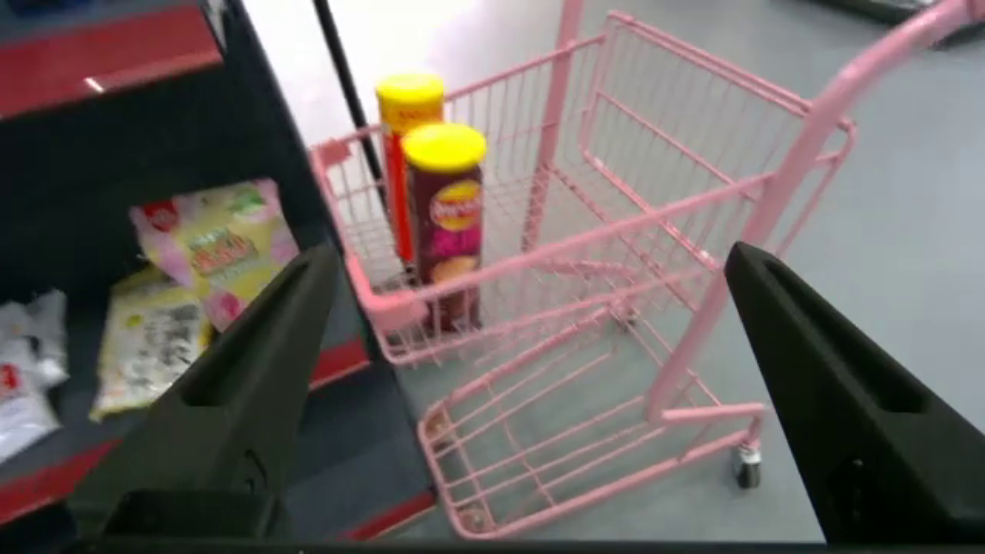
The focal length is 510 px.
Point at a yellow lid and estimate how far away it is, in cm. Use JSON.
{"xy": [442, 145], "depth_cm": 42.2}
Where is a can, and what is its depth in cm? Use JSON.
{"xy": [411, 91], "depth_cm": 50.6}
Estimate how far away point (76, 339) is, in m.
0.722
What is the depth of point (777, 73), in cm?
220.6
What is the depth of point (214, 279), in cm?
63.5
